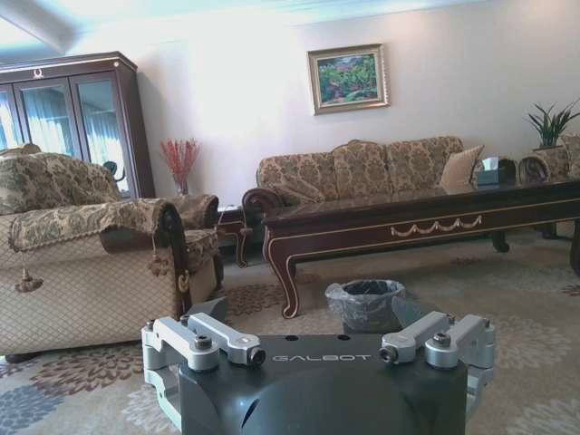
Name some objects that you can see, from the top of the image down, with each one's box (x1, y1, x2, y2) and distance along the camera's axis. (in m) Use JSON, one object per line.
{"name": "framed landscape painting", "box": [308, 44, 389, 114], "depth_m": 3.719}
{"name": "dark wooden glass cabinet", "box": [0, 52, 155, 198], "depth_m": 3.359}
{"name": "green potted plant", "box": [528, 100, 580, 149], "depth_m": 3.560}
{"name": "floral patterned sofa", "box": [243, 137, 464, 212], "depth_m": 3.509}
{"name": "beige cushion", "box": [386, 137, 464, 191], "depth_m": 3.478}
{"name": "red dried flower bouquet", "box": [160, 139, 200, 195], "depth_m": 3.650}
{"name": "beige cushion", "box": [332, 140, 392, 199], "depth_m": 3.506}
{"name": "beige cushion", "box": [440, 145, 484, 188], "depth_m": 3.193}
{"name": "floral patterned sofa", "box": [0, 152, 222, 355], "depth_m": 1.562}
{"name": "beige cushion", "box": [256, 152, 338, 200], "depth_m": 3.510}
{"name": "beige cushion", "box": [0, 153, 121, 216], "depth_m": 1.644}
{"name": "tissue box", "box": [478, 167, 506, 186], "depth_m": 2.058}
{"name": "beige cushion", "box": [271, 175, 325, 206], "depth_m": 3.051}
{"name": "dark wooden coffee table", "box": [264, 179, 580, 318], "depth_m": 1.732}
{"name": "wooden side table", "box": [218, 206, 252, 267], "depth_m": 3.027}
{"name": "beige cushion", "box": [185, 228, 218, 274], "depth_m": 1.886}
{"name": "trash bin", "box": [325, 280, 406, 334], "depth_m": 1.155}

